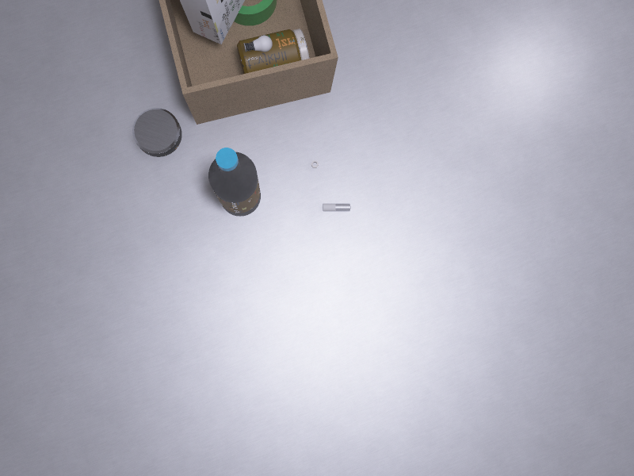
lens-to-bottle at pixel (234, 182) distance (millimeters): 966
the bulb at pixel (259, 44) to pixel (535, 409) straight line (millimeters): 822
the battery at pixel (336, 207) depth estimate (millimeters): 1187
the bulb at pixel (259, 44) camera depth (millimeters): 1114
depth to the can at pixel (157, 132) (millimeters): 1163
